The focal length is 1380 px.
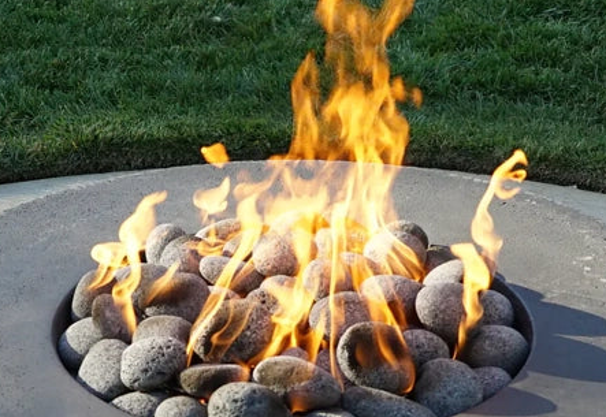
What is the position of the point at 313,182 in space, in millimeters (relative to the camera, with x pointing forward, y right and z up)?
(3763, 30, 70)

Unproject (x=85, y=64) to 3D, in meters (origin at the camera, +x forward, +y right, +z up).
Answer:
(6.67, -1.05, 0.69)

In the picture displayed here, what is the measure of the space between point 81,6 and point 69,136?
1727 millimetres

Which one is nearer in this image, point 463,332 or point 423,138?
point 463,332

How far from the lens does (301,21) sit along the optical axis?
708 cm

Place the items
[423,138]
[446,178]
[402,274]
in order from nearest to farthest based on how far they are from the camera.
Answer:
1. [402,274]
2. [446,178]
3. [423,138]

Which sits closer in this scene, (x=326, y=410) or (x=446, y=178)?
(x=326, y=410)

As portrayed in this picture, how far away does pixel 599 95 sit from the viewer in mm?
6298

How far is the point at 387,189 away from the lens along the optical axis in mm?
3745

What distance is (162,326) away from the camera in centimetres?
291

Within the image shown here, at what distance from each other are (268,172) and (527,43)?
10.6 ft

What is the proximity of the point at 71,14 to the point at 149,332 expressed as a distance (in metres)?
4.57

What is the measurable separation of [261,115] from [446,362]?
3.39 m

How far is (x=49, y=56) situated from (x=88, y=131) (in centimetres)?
110

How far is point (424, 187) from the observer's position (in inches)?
151

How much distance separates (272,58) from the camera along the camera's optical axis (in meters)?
6.70

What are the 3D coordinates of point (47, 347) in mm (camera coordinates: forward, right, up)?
(2951, -550, -300)

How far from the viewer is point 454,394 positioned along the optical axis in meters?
2.76

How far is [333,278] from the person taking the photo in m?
3.06

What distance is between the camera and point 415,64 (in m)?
6.57

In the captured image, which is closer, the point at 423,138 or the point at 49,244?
the point at 49,244

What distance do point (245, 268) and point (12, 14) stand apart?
14.5 feet

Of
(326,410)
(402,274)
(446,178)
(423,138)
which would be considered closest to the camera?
(326,410)
